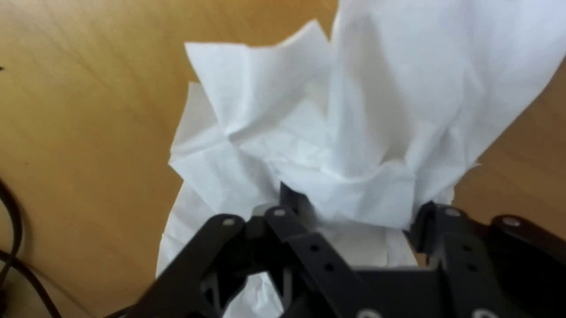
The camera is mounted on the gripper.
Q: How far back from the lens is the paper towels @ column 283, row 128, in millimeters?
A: approx. 141 millimeters
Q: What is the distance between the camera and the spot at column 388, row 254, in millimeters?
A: approx. 149 millimeters
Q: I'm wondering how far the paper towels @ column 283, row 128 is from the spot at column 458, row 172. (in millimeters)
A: approx. 77 millimeters
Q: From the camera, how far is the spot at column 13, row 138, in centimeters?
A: approx. 16.6 centimeters
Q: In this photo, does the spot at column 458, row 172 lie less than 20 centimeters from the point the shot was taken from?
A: yes
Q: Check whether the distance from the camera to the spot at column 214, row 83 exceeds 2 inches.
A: yes
